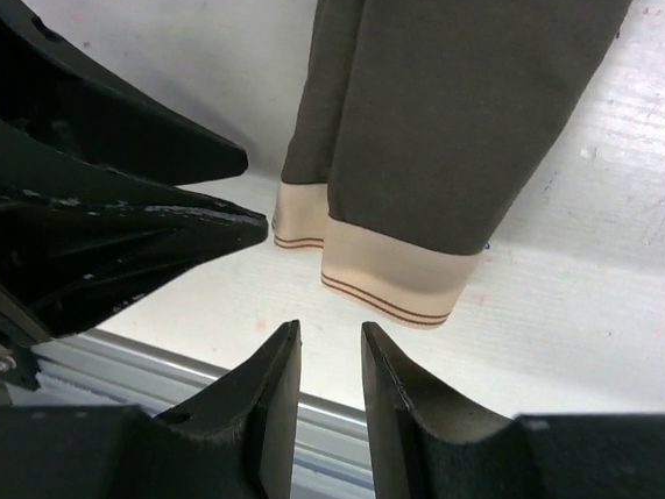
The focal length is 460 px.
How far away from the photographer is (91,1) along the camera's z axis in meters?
0.184

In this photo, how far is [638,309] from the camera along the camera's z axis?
0.577 ft

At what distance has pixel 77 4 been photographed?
0.186 meters

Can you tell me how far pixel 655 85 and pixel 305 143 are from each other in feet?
0.357

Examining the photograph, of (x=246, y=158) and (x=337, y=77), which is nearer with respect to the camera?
(x=337, y=77)

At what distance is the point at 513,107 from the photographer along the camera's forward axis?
5.11 inches

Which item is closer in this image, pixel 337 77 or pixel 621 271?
pixel 337 77

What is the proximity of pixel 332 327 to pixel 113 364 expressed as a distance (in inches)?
7.09

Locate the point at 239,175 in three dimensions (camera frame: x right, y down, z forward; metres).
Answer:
(-0.038, -0.031, 0.188)

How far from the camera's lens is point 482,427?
63mm

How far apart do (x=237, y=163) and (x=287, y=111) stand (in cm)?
2.9

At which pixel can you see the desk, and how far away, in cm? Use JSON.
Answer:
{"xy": [605, 316], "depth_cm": 18.2}

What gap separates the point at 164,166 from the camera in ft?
0.564

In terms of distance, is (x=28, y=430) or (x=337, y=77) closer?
(x=28, y=430)

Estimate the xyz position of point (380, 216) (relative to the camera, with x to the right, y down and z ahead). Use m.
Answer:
(0.016, -0.011, 0.156)

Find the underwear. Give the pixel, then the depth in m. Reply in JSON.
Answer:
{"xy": [453, 95], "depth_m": 0.130}

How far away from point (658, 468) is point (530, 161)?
12.0cm

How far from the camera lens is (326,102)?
0.473 ft

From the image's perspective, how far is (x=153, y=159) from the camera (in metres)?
0.167
